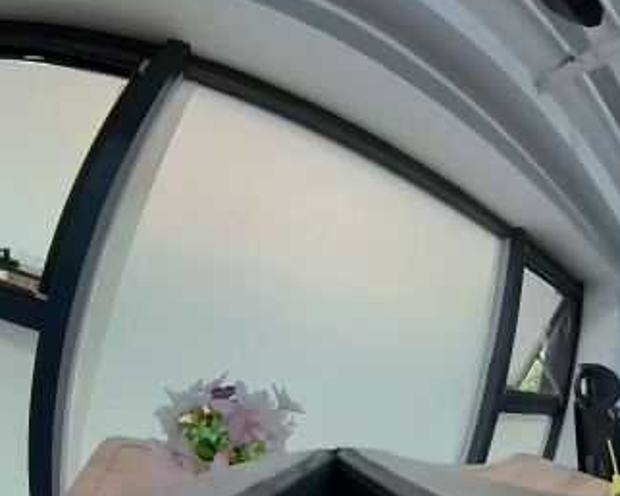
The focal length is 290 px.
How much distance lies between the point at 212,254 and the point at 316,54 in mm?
656

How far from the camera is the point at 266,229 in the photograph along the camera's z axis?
0.94 m

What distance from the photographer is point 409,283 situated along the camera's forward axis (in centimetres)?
108.5

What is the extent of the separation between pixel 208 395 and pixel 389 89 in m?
0.92

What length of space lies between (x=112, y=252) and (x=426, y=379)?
1.20 m

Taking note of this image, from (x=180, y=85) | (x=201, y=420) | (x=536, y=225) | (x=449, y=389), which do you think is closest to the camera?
(x=201, y=420)

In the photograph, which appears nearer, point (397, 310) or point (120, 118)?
point (120, 118)

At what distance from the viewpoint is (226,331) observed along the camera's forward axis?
0.84 metres

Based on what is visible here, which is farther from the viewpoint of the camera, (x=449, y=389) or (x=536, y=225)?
(x=536, y=225)

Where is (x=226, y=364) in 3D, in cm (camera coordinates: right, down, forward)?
(-25.8, 34.1, 81.5)

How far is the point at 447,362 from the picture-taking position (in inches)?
42.87

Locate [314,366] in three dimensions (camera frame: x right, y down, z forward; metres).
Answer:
(0.012, 0.386, 0.900)

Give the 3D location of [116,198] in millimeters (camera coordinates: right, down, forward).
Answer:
(-543, -156, 771)

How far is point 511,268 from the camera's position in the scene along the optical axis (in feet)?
4.09

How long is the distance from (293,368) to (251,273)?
0.33 m

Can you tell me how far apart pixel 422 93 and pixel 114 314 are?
1.09 metres

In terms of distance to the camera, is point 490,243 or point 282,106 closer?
point 282,106

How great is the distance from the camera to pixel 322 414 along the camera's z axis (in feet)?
2.87

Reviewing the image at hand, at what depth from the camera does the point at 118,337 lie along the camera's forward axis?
2.419 ft

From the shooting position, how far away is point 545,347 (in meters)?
1.52

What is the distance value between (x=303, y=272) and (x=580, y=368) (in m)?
1.22

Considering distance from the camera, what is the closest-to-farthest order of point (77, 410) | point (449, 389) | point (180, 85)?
point (77, 410) → point (180, 85) → point (449, 389)

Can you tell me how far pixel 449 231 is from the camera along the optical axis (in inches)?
47.56
